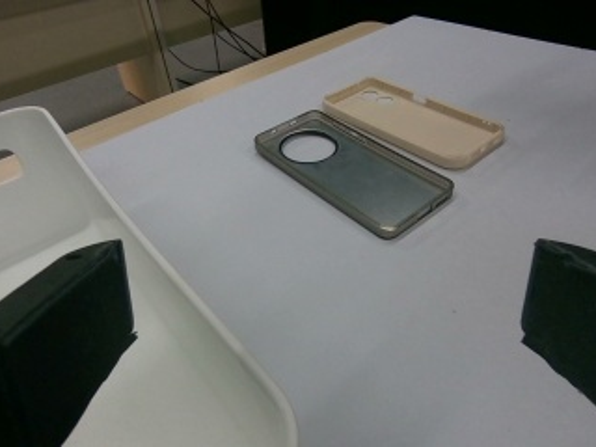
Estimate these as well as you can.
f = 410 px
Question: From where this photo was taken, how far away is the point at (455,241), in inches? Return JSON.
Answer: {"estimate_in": 10.8}

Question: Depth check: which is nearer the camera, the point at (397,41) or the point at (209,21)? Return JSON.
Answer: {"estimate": "point at (397,41)"}

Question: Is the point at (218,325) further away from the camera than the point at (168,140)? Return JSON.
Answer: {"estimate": false}

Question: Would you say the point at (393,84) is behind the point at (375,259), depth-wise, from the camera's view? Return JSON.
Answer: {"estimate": true}

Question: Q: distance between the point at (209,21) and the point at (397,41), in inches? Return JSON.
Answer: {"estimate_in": 55.1}

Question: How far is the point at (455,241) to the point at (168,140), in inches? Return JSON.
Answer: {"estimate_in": 11.1}

